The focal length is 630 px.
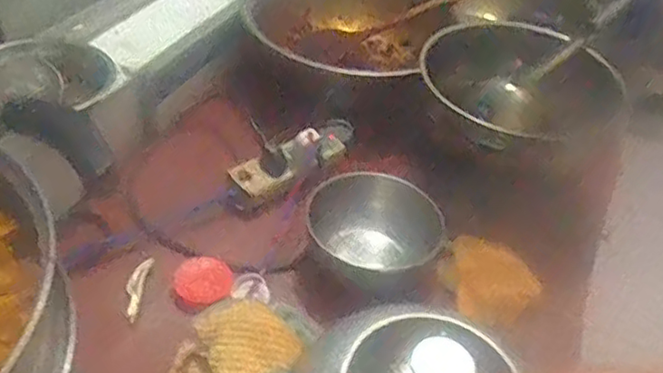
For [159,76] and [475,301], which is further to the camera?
[159,76]

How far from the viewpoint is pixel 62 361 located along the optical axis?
0.358m

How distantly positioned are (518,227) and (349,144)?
0.259 metres

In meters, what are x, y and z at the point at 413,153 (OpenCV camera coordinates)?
(0.111, -0.045, 0.854)

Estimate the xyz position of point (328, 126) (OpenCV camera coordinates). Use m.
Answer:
(-0.005, -0.086, 0.897)

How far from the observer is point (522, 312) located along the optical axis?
0.715 m

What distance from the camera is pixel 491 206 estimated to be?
0.830 meters

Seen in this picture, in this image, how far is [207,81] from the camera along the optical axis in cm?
90.2

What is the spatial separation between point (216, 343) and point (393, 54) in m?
0.732

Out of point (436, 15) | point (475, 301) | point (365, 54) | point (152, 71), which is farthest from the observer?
point (365, 54)

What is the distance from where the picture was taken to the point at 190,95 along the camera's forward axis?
90.8 centimetres

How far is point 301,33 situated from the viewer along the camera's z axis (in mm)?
1220

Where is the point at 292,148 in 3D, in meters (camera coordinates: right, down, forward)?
(-0.049, -0.046, 0.780)

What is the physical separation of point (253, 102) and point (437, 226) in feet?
1.120

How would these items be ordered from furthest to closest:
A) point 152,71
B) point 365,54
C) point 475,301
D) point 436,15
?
point 365,54 → point 436,15 → point 152,71 → point 475,301

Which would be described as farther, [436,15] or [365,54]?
[365,54]

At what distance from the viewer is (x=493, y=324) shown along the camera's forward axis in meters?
0.710

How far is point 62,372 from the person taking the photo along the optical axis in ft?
1.156

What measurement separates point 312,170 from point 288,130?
0.116 m

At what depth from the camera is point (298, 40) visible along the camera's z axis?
1235mm

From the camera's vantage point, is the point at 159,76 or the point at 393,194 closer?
the point at 393,194

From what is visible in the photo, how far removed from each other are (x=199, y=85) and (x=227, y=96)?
0.140ft

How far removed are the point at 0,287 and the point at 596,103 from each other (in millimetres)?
645
